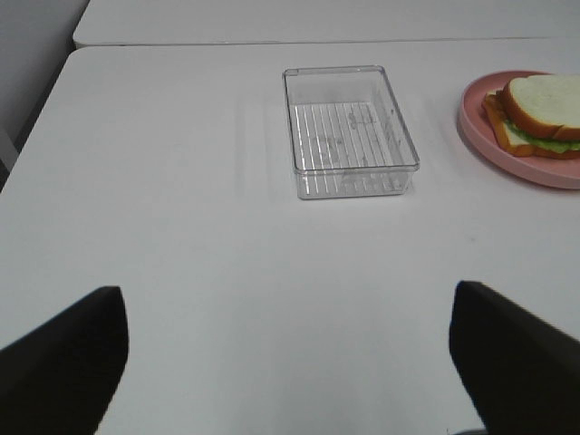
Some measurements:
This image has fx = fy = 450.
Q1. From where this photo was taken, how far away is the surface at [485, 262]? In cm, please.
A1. 44.7 cm

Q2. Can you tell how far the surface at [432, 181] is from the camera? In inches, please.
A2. 20.5 in

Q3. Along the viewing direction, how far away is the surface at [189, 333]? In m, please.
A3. 0.392 m

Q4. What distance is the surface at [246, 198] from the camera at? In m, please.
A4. 0.500 m

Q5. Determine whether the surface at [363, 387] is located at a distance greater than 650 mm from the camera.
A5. no

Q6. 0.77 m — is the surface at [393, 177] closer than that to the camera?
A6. yes

